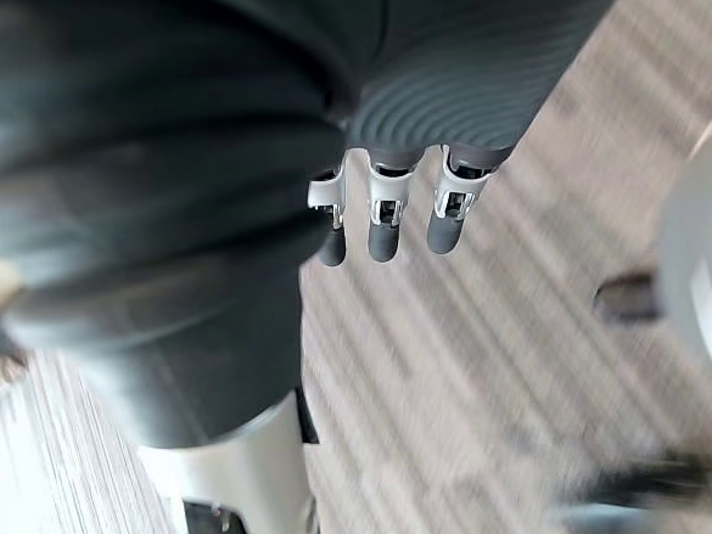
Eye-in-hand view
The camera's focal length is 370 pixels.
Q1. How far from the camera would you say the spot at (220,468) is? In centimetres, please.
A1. 6.3 cm

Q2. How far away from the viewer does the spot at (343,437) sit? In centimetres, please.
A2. 73.1 cm

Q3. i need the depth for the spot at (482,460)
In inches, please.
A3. 23.9 in

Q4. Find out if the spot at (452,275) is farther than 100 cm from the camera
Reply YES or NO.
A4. NO

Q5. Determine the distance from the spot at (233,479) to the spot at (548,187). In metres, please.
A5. 0.652 m

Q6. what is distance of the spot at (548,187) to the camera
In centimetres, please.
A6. 60.2 cm

